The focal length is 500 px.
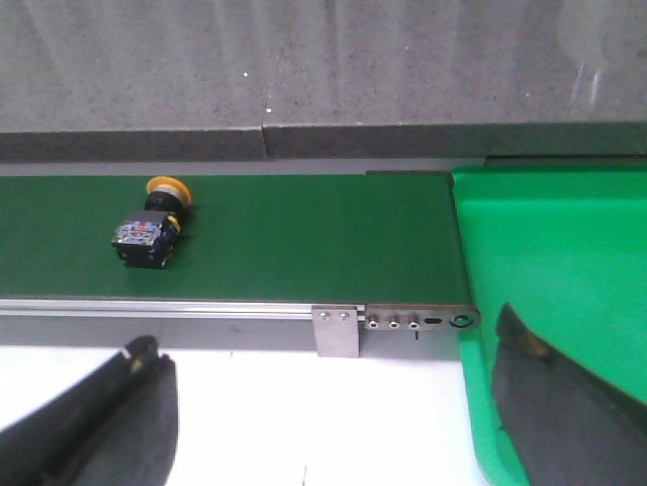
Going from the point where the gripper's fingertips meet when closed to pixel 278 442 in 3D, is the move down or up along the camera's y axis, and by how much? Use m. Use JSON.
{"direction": "down", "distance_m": 0.120}

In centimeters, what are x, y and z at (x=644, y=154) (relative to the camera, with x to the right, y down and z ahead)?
(31.4, -7.4, 48.6)

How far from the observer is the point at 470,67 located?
54.5cm

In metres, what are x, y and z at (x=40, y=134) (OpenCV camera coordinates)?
(-0.283, -0.098, 0.508)

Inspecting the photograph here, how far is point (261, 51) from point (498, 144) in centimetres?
30.9

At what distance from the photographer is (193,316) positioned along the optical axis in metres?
0.377

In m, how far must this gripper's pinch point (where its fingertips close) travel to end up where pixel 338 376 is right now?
0.290

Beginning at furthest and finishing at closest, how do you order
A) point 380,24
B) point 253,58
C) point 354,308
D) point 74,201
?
point 380,24 → point 253,58 → point 74,201 → point 354,308

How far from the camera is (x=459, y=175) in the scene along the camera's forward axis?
0.509m

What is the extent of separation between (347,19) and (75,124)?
36.6 centimetres

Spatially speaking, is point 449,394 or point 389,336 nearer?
point 449,394

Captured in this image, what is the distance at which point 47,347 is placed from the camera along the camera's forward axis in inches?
17.04

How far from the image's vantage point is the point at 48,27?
2.324 ft

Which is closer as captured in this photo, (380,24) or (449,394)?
(449,394)

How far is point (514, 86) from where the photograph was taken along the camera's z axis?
1.674 feet

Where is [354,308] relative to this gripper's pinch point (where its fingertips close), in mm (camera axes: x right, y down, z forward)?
(22, 23, 241)

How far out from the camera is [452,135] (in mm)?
476

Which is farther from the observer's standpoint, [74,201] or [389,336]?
[74,201]

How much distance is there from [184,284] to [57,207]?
0.165 meters

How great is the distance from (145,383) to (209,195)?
1.186 feet

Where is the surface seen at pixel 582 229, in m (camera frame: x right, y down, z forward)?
(0.254, -0.002, 0.486)

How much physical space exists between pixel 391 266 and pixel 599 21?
0.463 m

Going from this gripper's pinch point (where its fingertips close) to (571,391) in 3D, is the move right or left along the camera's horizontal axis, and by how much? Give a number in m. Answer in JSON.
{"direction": "right", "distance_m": 0.038}

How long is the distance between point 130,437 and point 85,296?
31.9 centimetres

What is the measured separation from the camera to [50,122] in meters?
0.518

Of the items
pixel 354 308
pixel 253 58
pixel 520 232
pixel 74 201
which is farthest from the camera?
pixel 253 58

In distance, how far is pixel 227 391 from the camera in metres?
0.392
